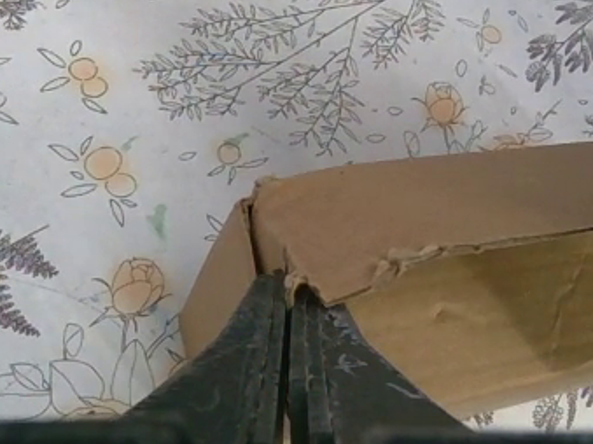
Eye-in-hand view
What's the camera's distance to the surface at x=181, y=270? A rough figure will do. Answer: 25 centimeters
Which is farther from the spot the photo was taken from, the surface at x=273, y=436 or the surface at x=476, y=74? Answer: The surface at x=476, y=74
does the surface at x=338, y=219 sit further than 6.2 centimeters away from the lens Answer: Yes
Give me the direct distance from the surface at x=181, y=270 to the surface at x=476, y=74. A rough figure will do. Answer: 15 centimeters
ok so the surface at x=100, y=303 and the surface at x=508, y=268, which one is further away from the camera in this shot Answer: The surface at x=100, y=303
